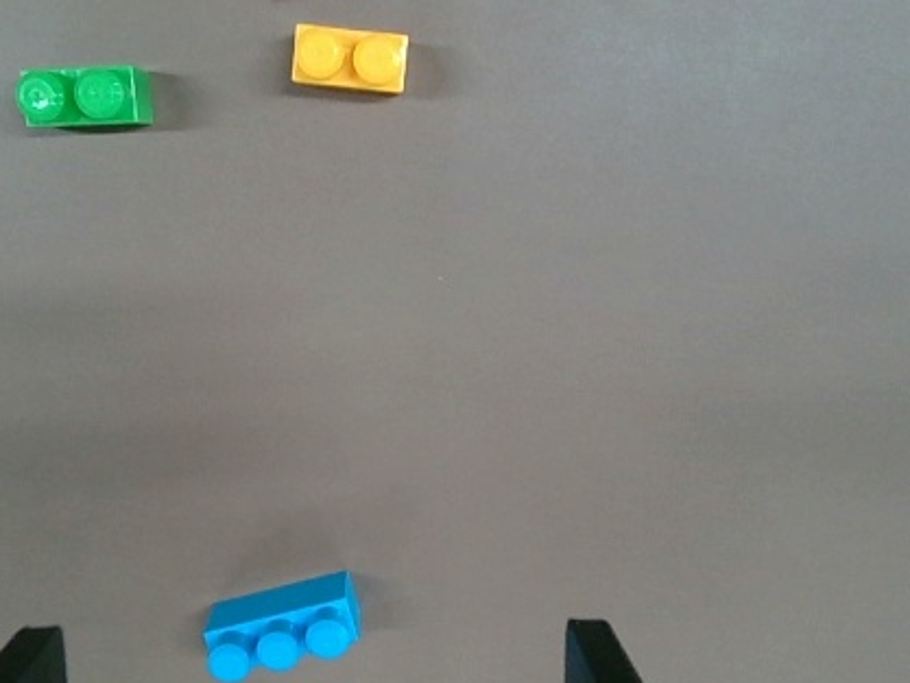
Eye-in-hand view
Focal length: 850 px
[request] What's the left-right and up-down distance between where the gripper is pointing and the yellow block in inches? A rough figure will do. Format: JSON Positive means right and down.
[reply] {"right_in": 0, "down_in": -7}
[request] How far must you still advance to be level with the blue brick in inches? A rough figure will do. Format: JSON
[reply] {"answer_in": 14}
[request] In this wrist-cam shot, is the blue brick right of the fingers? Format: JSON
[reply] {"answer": false}
